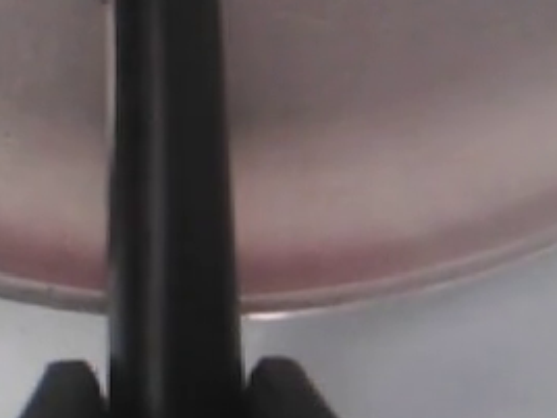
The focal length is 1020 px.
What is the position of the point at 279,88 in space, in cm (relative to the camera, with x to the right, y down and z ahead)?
(0.0, -1.9, 16.2)

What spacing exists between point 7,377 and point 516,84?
0.09 m

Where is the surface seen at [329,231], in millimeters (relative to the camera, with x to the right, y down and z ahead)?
(8, 3, 157)

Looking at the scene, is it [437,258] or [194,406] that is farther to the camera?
[437,258]

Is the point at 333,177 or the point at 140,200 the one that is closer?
the point at 140,200

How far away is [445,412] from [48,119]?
0.259ft

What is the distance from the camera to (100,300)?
149 mm

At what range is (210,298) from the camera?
0.11 meters

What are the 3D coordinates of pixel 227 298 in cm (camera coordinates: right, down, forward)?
(-0.5, 1.0, 11.0)

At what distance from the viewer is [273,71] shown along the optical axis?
162mm

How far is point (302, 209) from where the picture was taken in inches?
6.24

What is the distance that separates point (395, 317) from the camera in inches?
6.58

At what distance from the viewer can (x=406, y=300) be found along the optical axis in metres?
0.17

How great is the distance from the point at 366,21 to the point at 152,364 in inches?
3.06

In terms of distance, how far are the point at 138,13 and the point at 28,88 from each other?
46mm

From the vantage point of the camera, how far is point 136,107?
4.50 inches

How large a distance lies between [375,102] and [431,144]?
0.035ft

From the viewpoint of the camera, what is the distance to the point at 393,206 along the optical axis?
159 millimetres

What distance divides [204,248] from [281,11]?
6.3cm

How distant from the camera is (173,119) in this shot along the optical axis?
11.3 centimetres

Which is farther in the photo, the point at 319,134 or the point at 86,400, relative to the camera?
the point at 319,134
